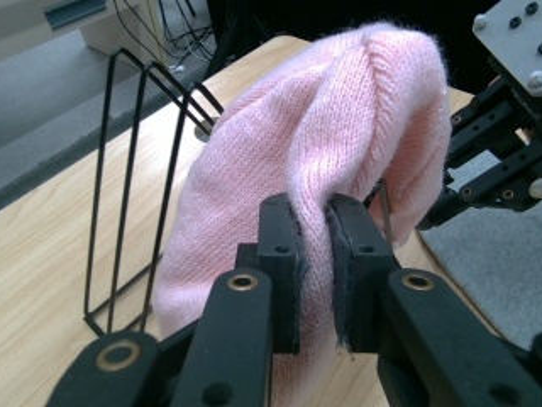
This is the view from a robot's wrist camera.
How much farther off is point (520, 199) than point (358, 292)?
[1] 3.0 in
[2] 4.9 in
[3] 1.9 in
[4] 1.1 in
[2]
What's the distance to point (476, 50) from the camera position?
[1] 24.4 in
[2] 41.4 in
[2]
I want to know how far point (61, 95) is from the camera.
[1] 34.2 in
[2] 103.7 in
[3] 59.6 in
[4] 180.5 in
[3]
In three-dimensional space, how far apart are point (139, 153) and point (61, 95)?
[1] 54.5 in
[2] 93.7 in
[3] 18.4 in
[4] 31.7 in
[1]
Estimate the real-world distance between point (358, 292) and point (476, 50).
[1] 48.0 in
[2] 92.5 in
[1]
